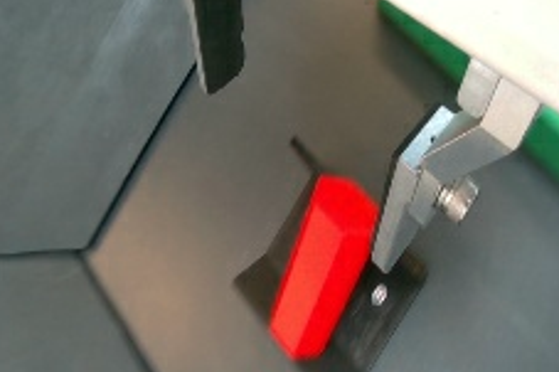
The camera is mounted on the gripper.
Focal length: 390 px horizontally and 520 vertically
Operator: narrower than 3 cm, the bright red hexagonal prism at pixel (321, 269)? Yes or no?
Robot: No.
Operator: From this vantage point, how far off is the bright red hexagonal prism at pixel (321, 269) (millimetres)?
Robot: 258 mm.
